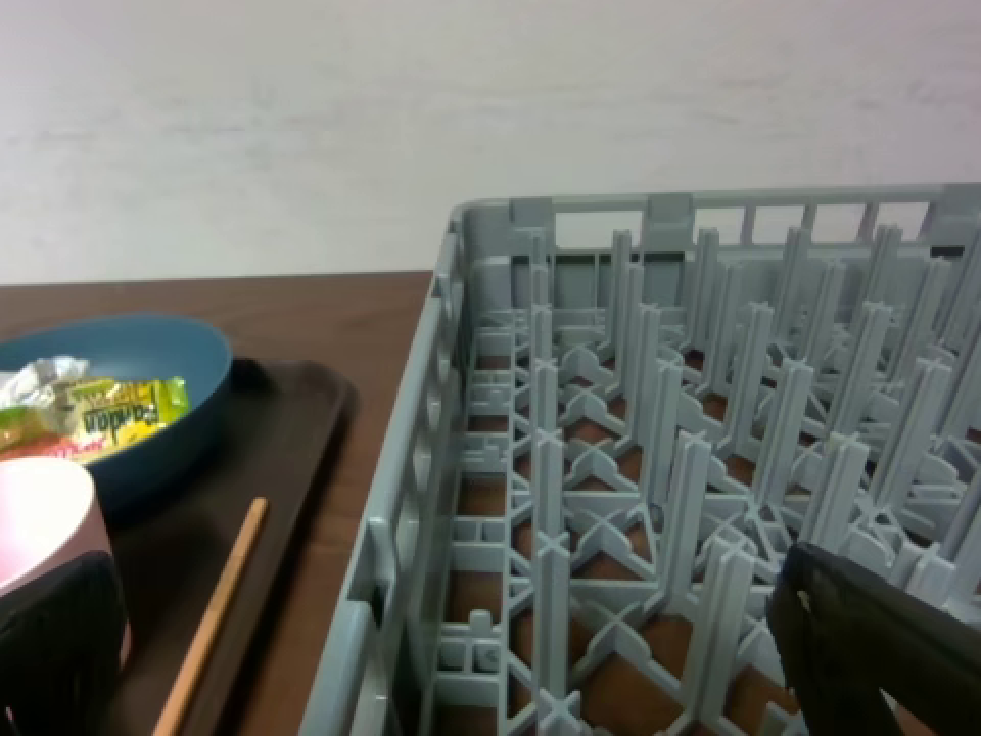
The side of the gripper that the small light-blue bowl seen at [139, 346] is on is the left.
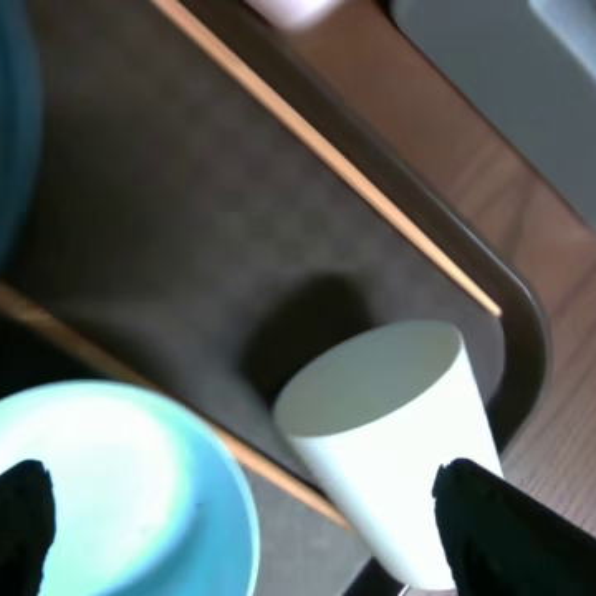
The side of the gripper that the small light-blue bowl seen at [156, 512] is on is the left.
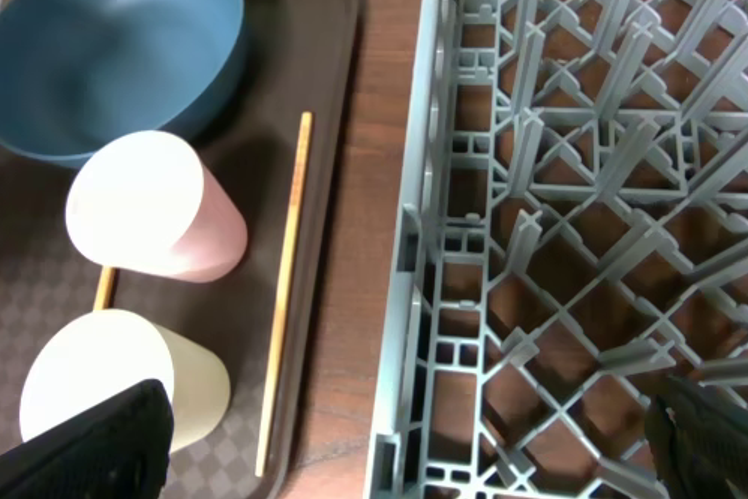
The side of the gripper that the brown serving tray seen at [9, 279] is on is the left.
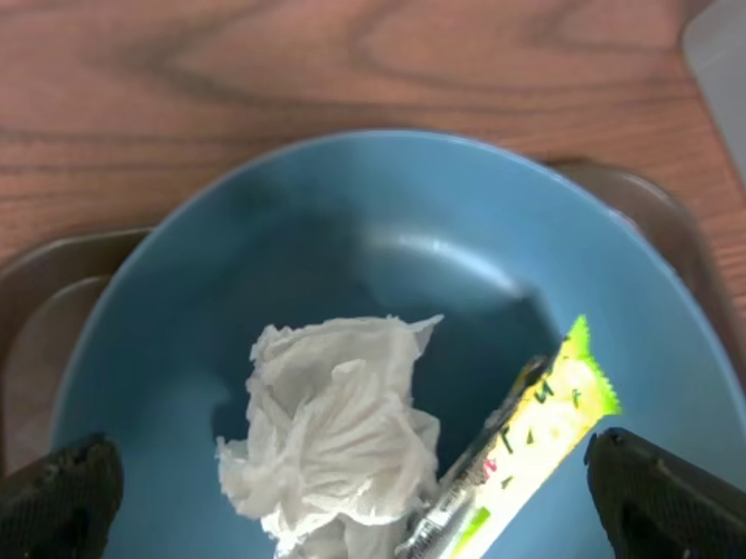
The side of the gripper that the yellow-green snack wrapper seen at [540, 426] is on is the right.
